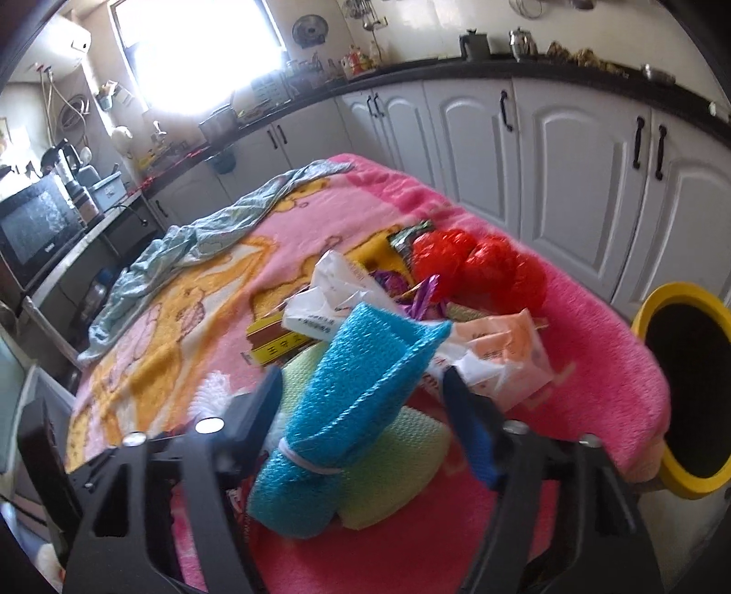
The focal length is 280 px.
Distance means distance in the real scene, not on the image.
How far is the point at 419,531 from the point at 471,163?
1044 mm

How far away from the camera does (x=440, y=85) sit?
0.728m

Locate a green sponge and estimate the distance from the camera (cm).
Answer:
(402,462), 13.6 cm

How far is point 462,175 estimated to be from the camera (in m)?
0.965

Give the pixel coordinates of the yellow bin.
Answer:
(675, 392)

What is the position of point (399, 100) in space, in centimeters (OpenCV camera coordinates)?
(15.6, -85.1, 96.7)

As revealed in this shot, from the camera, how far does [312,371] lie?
0.608 feet

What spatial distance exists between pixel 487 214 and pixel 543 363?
987 millimetres

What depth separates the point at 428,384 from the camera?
6.79 inches

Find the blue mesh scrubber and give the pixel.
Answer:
[360,392]

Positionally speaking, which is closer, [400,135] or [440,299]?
[440,299]

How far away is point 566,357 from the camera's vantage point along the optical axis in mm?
166

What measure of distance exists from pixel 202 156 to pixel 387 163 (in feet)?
3.475

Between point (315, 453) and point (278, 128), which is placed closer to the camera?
point (315, 453)

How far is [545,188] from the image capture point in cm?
64.5

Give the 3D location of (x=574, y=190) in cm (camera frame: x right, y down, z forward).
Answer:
(56.9, -29.5, 54.9)

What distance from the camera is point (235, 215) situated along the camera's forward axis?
1.737 feet

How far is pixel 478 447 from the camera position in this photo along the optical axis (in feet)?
0.251

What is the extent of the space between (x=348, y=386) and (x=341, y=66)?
7.672 feet

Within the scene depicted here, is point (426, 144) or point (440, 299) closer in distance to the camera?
point (440, 299)
